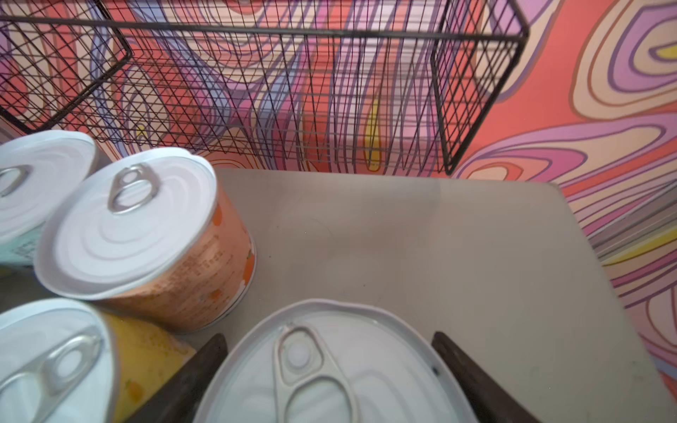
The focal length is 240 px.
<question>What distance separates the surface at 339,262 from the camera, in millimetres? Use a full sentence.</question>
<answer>From the look of it, the surface at 339,262 is 152 mm from the camera.</answer>
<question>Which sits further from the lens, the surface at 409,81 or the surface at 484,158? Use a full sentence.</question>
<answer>Ranking the surface at 484,158 and the surface at 409,81 by depth, the farther comes out as the surface at 484,158.</answer>
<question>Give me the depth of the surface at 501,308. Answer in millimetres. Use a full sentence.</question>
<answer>The camera is separated from the surface at 501,308 by 131 mm.</answer>
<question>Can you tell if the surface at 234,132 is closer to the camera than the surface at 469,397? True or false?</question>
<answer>false</answer>
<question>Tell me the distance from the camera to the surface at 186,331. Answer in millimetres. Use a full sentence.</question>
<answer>The range from the camera to the surface at 186,331 is 129 mm.</answer>
